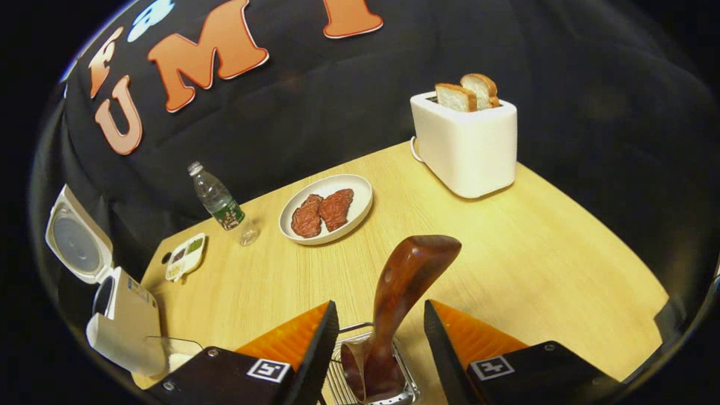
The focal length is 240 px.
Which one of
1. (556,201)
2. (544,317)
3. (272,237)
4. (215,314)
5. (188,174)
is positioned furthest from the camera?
(188,174)

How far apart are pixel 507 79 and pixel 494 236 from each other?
0.662 metres

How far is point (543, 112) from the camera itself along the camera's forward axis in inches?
22.33

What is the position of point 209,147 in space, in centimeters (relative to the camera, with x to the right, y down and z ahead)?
(-46.5, -18.7, 61.1)

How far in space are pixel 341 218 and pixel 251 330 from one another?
271 millimetres

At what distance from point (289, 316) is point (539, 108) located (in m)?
0.933

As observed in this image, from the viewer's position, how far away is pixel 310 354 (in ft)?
0.275

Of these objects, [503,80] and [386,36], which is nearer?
[386,36]

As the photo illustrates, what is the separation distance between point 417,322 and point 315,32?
2.376 feet

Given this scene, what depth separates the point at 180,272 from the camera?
45.5 cm

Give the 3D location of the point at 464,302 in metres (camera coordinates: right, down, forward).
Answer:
(0.120, 0.133, 0.238)

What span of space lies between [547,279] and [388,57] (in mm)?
665

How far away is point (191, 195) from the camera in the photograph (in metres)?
0.702

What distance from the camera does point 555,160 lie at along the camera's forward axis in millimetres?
602

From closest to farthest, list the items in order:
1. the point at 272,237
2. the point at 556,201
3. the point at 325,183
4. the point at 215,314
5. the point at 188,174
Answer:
the point at 556,201 → the point at 215,314 → the point at 272,237 → the point at 325,183 → the point at 188,174

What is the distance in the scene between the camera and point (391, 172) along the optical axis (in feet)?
1.737

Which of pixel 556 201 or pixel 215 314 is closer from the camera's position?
pixel 556 201

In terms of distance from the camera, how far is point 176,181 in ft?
2.147

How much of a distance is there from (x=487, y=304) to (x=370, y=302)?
0.477 ft

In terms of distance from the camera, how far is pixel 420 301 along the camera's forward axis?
26.1 centimetres

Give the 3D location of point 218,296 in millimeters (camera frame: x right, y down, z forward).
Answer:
(-277, 206, 370)

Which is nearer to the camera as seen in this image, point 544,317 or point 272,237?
point 544,317

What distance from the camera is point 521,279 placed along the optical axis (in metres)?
0.227
